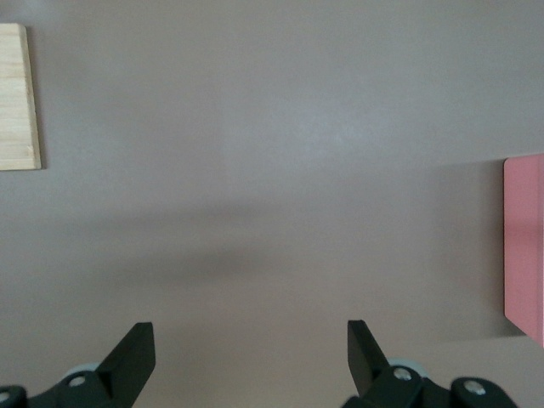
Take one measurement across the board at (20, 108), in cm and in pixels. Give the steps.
True size ≈ 23.8 cm
Edges: (20, 25), (20, 169)
Size in the image = 169 − 25 = 144 px
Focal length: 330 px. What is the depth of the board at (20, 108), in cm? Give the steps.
Depth = focal length × true size / size in the image = 330 × 23.8 / 144 = 54.5 cm
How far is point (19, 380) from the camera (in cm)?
62.5
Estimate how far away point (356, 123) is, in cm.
57.2
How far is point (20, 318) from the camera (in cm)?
61.2
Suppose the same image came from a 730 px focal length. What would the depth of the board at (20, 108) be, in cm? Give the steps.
Depth = focal length × true size / size in the image = 730 × 23.8 / 144 = 120.7 cm
